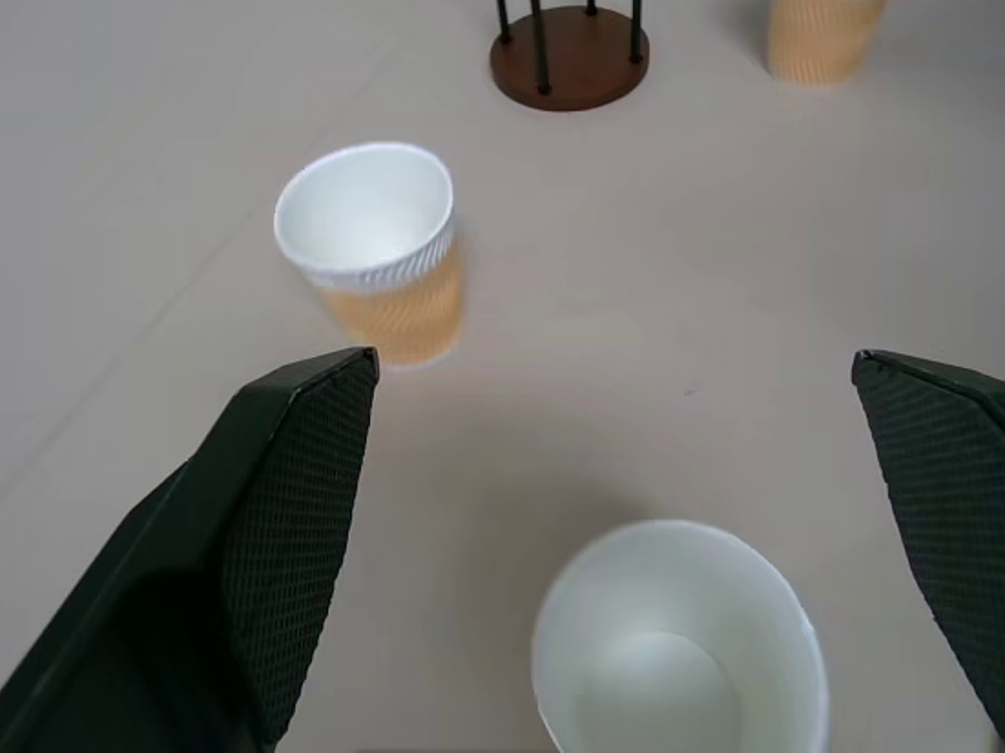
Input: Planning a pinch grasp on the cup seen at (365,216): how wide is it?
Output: 7 cm
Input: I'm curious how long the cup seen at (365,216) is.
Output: 9 cm
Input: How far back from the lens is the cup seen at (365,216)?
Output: 33 cm
